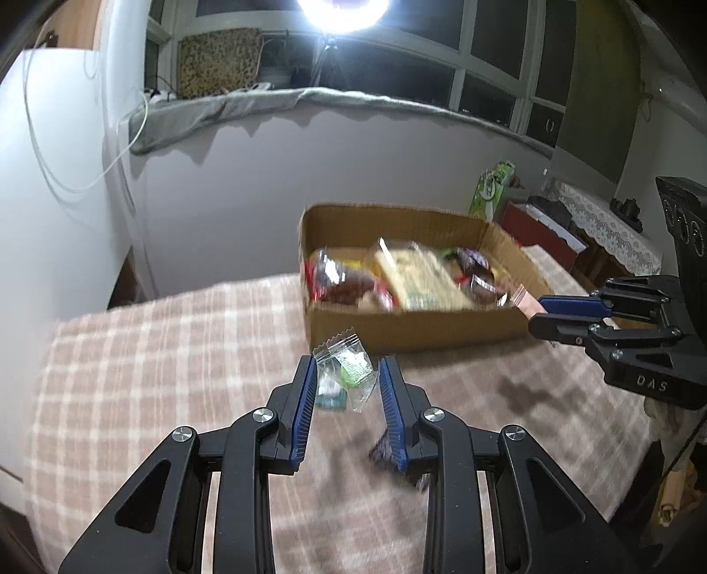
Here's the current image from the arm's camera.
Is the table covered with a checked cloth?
Yes, a checked cloth covers the table.

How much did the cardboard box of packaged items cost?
Can't tell from the photo.

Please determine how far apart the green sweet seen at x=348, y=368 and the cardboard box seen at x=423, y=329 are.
around 4.2 inches

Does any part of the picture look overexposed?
Yes, the bright light at the top by the window is blown out to white.

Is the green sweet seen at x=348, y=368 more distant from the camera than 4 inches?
yes

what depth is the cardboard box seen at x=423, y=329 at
around 8.4 inches

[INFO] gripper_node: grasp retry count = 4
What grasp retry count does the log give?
4 retries

